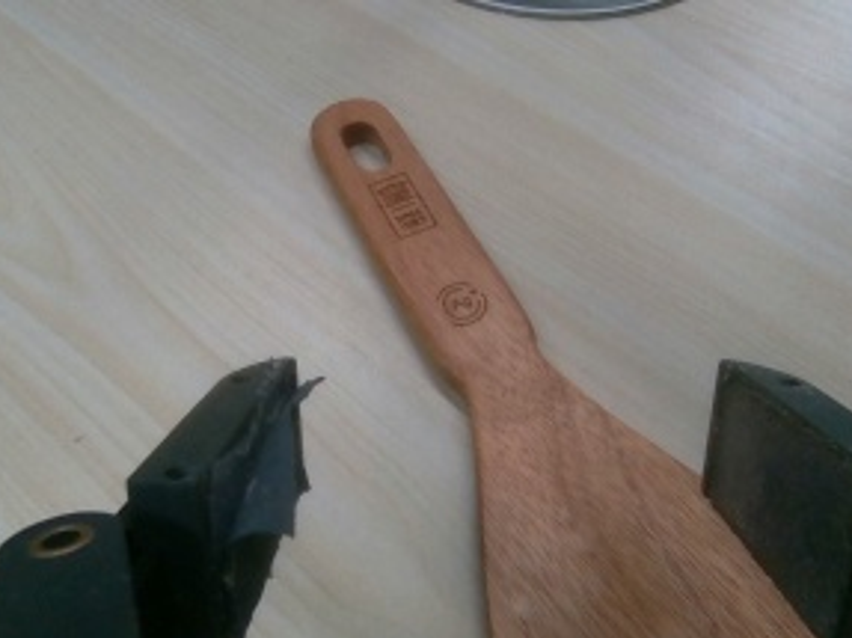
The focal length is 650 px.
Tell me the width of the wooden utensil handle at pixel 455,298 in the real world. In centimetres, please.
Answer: about 2.5cm
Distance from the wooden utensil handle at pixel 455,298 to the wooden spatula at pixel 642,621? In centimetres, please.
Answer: about 7.9cm
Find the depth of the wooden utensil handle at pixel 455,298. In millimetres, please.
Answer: about 153mm
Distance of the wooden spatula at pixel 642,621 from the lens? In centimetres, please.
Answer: about 12.0cm
